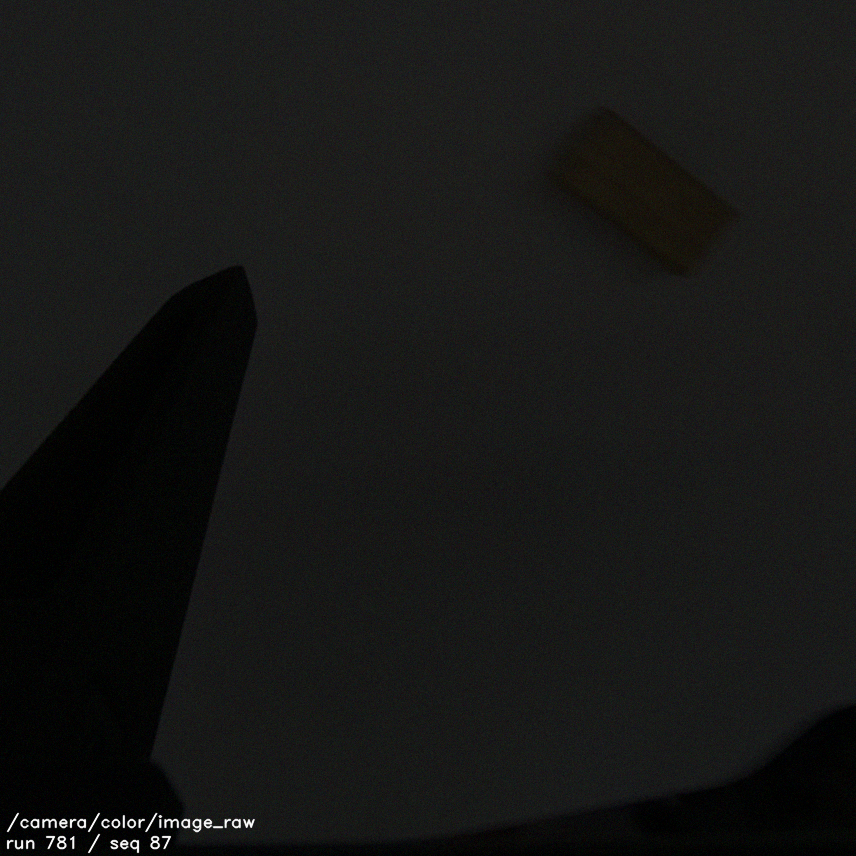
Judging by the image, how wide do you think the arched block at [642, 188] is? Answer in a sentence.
The breadth of the arched block at [642, 188] is about 3.1 cm.
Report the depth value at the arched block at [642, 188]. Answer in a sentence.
The depth at the arched block at [642, 188] is 32.8 cm.
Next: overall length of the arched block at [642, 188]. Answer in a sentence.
The physical length of the arched block at [642, 188] comes to roughly 6.4 cm.
